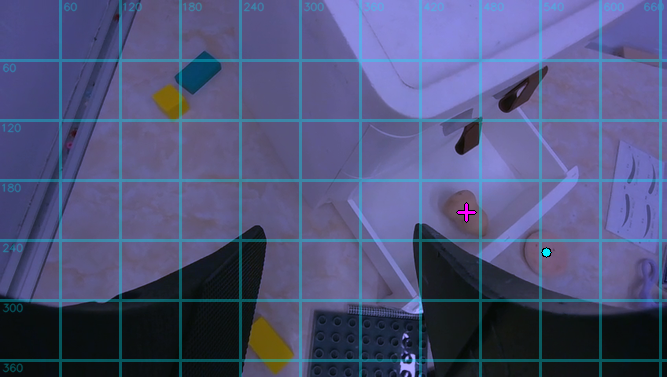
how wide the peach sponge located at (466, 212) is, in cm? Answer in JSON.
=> {"answer_cm": 4}
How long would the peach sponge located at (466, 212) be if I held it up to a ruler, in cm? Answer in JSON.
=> {"answer_cm": 6}
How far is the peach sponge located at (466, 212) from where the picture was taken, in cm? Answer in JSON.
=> {"answer_cm": 38}
